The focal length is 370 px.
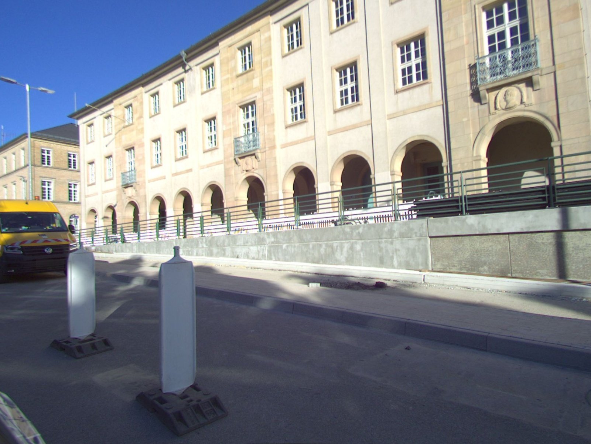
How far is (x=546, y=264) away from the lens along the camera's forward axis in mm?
8762

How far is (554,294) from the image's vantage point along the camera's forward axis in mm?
8067

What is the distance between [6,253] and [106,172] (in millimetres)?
25966

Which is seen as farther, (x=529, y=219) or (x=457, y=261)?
(x=457, y=261)

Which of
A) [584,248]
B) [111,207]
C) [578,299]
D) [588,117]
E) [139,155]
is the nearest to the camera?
[578,299]

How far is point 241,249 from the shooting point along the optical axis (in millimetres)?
15692

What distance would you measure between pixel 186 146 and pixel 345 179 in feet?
40.8

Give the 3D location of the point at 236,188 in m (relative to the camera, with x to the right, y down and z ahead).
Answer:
(-3.71, -2.05, 23.19)

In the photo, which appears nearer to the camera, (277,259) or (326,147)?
(277,259)

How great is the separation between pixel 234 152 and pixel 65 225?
1255cm

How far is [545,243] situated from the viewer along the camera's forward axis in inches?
345

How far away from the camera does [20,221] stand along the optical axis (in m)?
13.1

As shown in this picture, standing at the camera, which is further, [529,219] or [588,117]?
[588,117]

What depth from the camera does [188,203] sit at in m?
31.3

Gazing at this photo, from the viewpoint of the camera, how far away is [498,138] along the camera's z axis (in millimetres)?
16423

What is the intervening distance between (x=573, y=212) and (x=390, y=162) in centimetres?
897

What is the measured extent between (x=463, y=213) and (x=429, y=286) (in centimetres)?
217

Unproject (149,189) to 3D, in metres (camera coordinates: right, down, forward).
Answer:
(-11.81, -2.49, 29.71)

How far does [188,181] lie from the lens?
26442 mm

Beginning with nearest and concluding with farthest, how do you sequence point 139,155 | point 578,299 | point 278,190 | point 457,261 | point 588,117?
point 578,299 < point 457,261 < point 588,117 < point 278,190 < point 139,155

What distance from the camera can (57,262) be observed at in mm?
10922

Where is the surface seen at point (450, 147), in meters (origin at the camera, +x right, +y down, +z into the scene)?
(6.32, -2.93, 14.98)

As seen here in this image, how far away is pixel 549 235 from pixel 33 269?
1359cm
